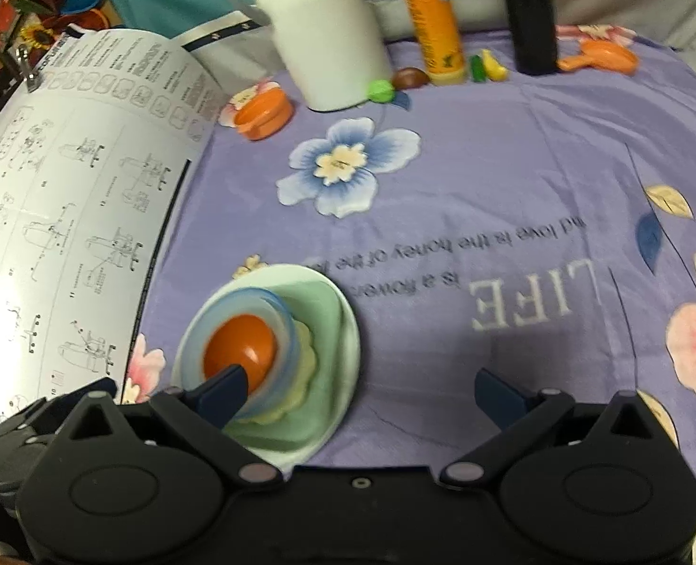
Q: Compute the norm of the vector from pixel <470, 291> to pixel <263, 248>.
(1) 8.5 inches
(2) 14.7 inches
A: (1)
Q: If you measured from the camera, would pixel <354, 440> or pixel <279, 285> be closer?
(1) pixel <279, 285>
(2) pixel <354, 440>
A: (2)
Q: Give the range difference of pixel <455, 2> relative to pixel <325, 259>.
(1) 1.3 inches
(2) 3.3 inches
(3) 2.1 inches
(4) 0.9 inches
A: (3)
Q: What is the Euclidean distance between pixel <279, 285> and pixel <612, 348>?
(1) 15.3 inches
(2) 10.8 inches
A: (2)
Q: how far away is pixel <325, 259> from pixel <455, 2>
(1) 24.1 inches
(2) 34.1 inches
(3) 48.3 inches
(4) 17.0 inches
A: (4)
